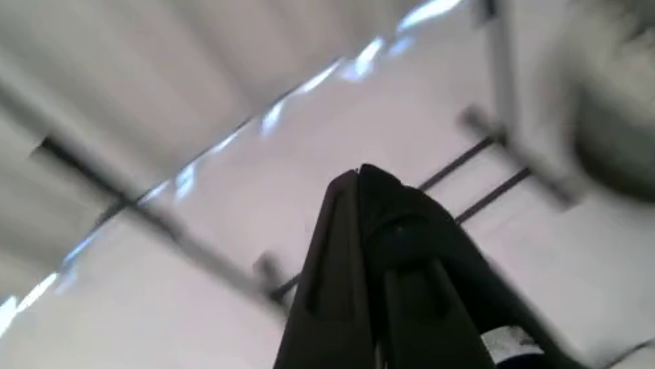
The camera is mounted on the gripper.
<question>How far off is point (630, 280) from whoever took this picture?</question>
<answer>34.8 in</answer>
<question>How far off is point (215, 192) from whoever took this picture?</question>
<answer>59.3 in</answer>
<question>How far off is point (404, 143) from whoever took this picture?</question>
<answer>51.7 in</answer>
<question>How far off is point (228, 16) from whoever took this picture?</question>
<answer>52.6 in</answer>
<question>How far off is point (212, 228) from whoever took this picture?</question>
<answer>55.8 in</answer>
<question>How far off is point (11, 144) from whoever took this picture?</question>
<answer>51.5 in</answer>
